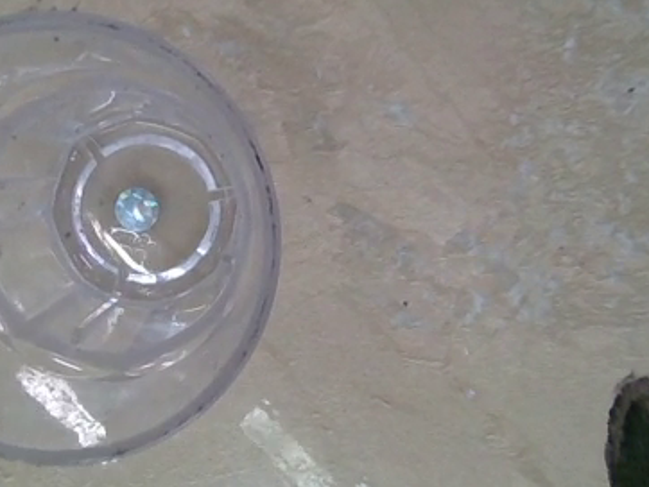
Q1. What is the true 3D distance from pixel (424, 335) to pixel (103, 461)? A rough figure will do.
A1. Approximately 108mm

Q2. How far is it from pixel (640, 131) over to pixel (621, 355)? A rough figure will do.
A2. Approximately 68mm

Q3. What is the distance between pixel (614, 308) and pixel (610, 290), measured point to point? A rough figure will do.
A3. Approximately 6mm

Q4. 430mm — is pixel (424, 335) closer than that to the camera? Reply YES or NO.
A4. YES

